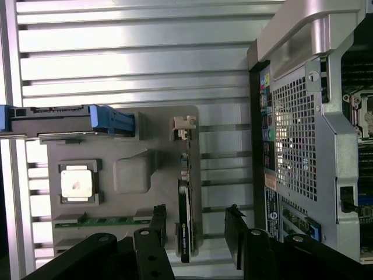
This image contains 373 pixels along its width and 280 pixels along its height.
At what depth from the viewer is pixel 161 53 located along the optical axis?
0.33m

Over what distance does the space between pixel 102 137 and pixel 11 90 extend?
151mm

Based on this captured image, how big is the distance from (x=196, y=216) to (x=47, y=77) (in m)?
0.30

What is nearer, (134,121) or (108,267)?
(108,267)

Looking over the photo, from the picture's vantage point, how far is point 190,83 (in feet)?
1.09

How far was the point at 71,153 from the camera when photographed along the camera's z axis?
12.77 inches

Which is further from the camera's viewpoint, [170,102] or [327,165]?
[170,102]

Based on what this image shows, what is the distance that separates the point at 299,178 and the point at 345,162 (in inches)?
2.39

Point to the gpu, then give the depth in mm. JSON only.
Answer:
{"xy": [184, 198], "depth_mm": 255}

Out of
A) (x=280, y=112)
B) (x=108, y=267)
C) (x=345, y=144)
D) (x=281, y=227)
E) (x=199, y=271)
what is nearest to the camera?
(x=108, y=267)

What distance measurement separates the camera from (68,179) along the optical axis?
31.1cm

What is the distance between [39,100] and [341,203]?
38.4 centimetres

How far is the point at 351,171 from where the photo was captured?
0.551 feet

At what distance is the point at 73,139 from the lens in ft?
1.01

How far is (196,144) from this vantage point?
1.090 ft

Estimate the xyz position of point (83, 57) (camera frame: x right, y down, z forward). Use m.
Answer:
(-0.148, -0.124, 0.331)

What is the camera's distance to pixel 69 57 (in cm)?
33.1

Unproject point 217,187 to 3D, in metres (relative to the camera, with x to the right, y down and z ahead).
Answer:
(0.047, 0.066, 0.339)
